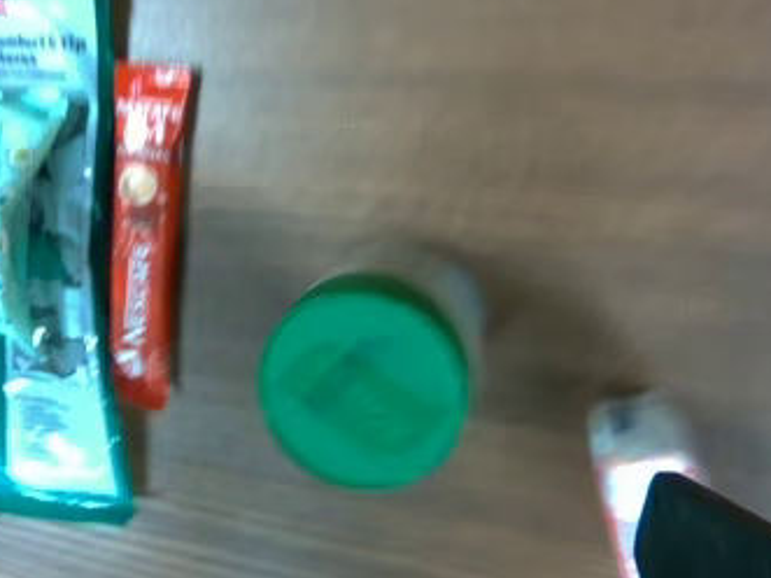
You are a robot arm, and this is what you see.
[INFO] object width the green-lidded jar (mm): 62
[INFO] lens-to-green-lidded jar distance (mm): 228
